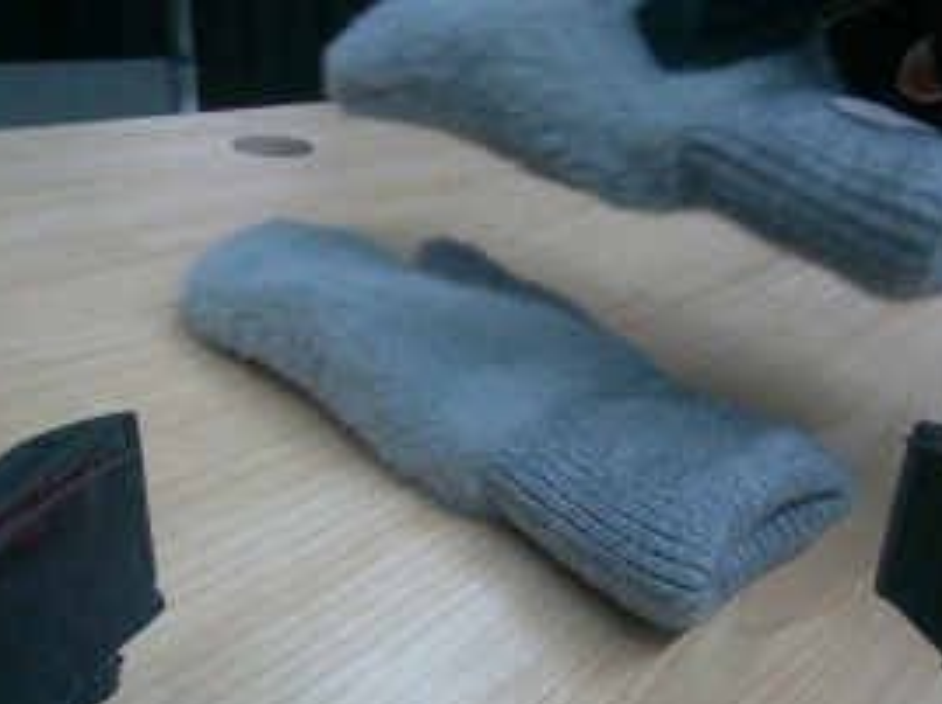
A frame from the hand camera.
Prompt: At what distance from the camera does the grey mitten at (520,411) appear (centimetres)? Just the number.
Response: 21.1

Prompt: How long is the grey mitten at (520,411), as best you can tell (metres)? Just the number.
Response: 0.208

